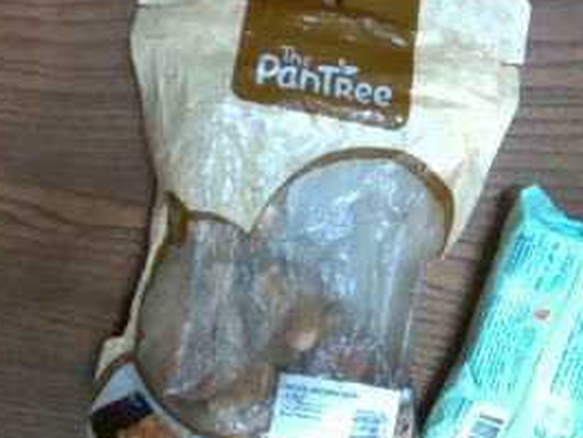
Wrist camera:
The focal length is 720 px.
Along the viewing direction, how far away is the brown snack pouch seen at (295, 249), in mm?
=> about 283 mm
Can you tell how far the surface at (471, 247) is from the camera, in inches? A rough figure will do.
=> about 13 in
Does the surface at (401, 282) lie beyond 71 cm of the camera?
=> no
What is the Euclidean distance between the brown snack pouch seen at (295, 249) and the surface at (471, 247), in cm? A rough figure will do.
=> about 9 cm
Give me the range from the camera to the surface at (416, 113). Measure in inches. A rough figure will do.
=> about 11 in
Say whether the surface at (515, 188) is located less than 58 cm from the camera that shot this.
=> yes
